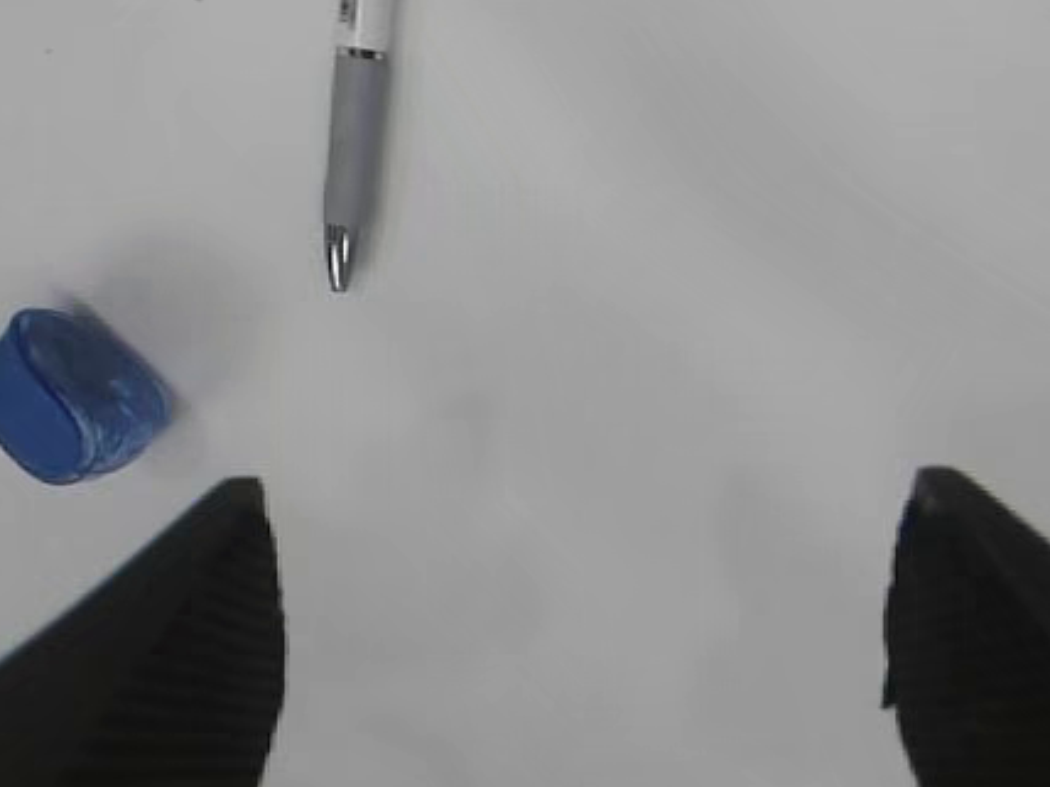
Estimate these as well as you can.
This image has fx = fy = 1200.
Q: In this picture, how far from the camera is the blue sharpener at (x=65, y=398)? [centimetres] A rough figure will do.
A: roughly 26 centimetres
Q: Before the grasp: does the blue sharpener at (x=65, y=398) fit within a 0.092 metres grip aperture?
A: yep
